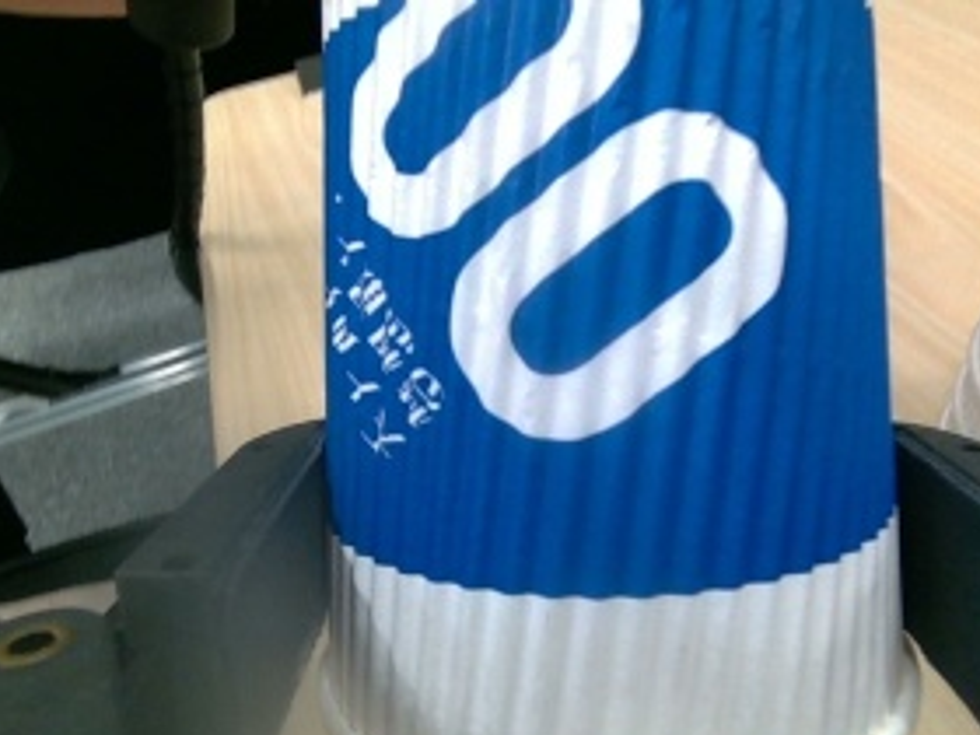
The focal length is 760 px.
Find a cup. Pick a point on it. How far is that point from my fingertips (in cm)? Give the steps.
Where the fingertips would meet: at (598, 463), depth ≈ 11.2 cm
Cup: at (617, 670), depth ≈ 6.1 cm
Ahead = object depth - fingertip depth = 6.1 - 11.2 = -5.1 cm
Right of the fingertips ≈ -0.2 cm
Down from the fingertips ≈ 1.4 cm
Straight-line distance = sqrt(ahead^2 + right^2 + down^2) = sqrt((-5.1)^2 + (-0.2)^2 + 1.4^2) = 5.3 cm
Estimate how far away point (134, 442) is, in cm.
108.4
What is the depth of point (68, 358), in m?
1.29
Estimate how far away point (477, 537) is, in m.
0.06
